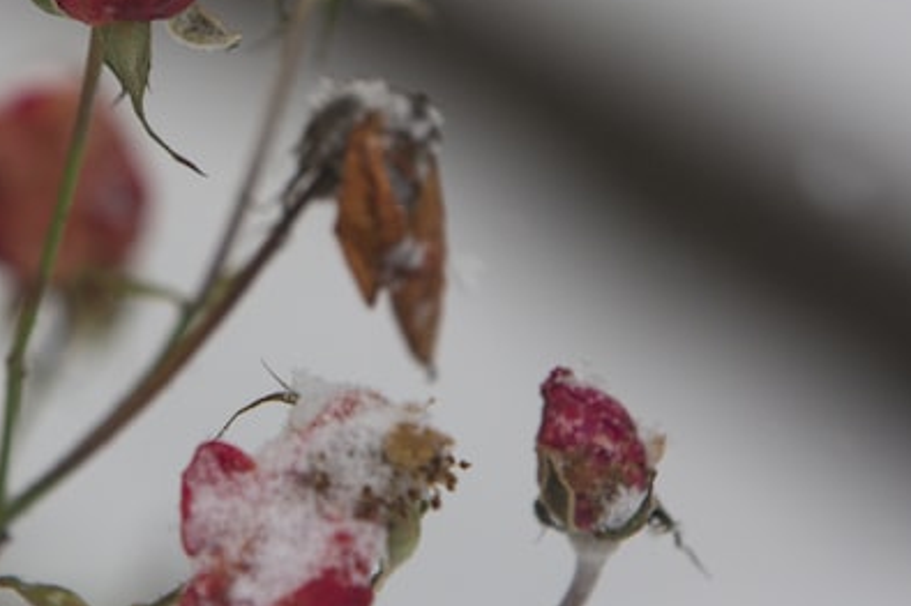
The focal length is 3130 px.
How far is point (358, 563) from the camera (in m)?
0.33
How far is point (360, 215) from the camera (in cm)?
35.2
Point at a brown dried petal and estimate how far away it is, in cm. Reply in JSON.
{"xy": [395, 229], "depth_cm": 35.2}
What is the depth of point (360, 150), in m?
0.35
